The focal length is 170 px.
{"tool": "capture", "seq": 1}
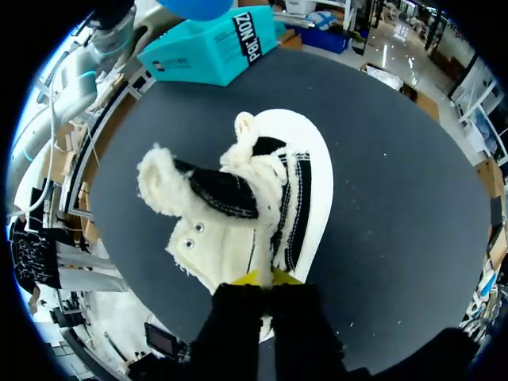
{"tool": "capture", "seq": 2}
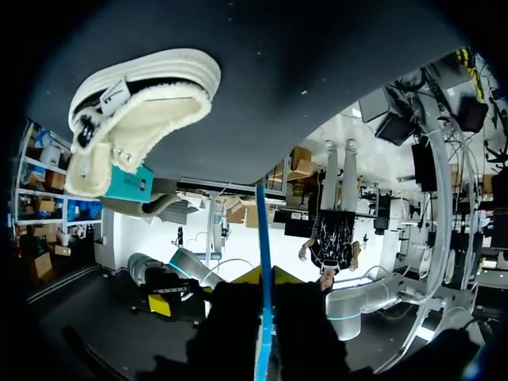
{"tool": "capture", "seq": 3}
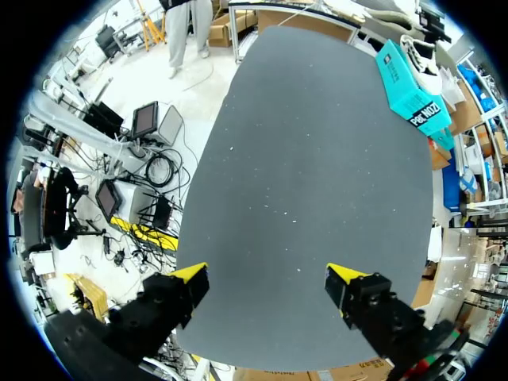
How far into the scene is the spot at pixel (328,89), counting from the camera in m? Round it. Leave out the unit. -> 0.35
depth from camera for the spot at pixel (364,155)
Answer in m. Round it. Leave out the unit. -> 0.33
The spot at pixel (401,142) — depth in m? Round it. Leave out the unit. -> 0.35
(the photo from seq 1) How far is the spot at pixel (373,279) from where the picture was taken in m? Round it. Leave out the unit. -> 0.18
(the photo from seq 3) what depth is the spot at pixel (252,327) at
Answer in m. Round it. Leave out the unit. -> 0.29
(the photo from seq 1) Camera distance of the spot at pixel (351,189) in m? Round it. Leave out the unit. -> 0.21
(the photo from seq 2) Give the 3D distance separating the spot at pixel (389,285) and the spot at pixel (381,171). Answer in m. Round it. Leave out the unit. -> 2.34
